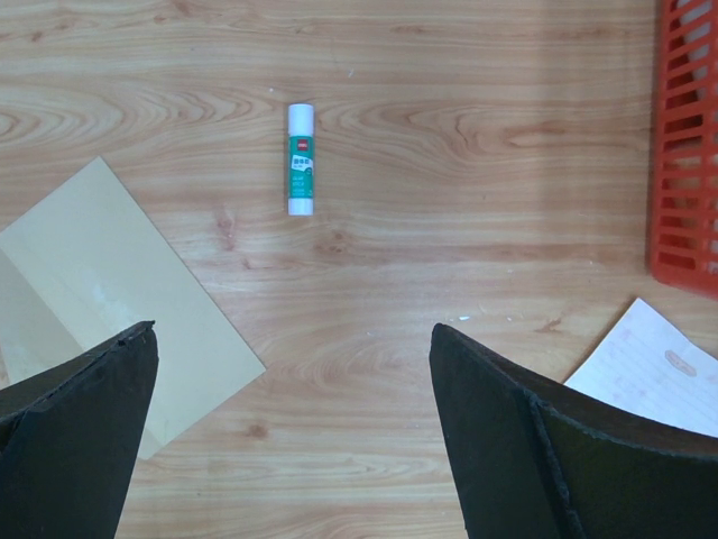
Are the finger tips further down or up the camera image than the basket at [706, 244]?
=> down
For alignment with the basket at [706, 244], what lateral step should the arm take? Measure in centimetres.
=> 29.9 centimetres right
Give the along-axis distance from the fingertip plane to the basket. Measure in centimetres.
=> ~15.7 centimetres
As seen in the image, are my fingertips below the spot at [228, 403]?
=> no
